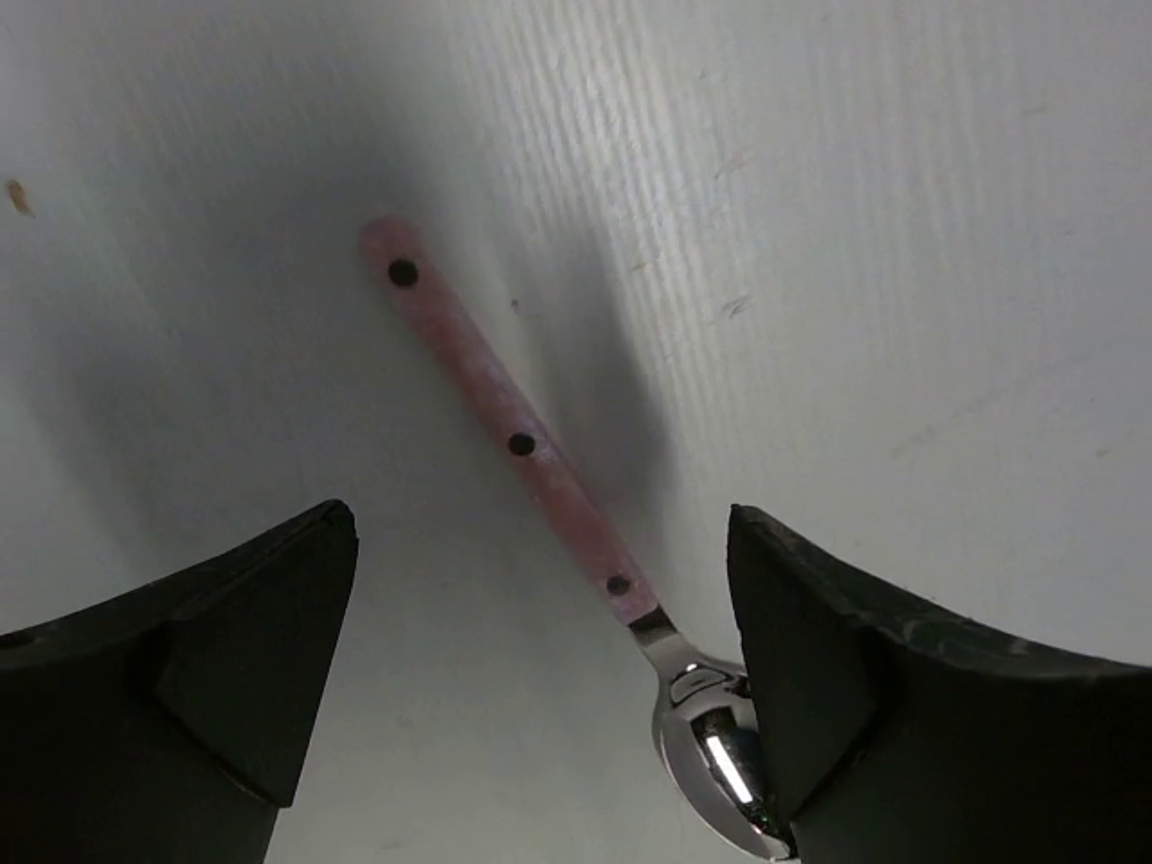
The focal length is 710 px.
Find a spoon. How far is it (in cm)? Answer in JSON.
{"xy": [706, 737], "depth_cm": 19.4}
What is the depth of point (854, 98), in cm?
15.0
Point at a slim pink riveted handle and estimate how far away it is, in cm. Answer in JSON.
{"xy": [414, 287], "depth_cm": 15.1}
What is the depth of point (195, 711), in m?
0.086
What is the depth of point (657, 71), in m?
0.143
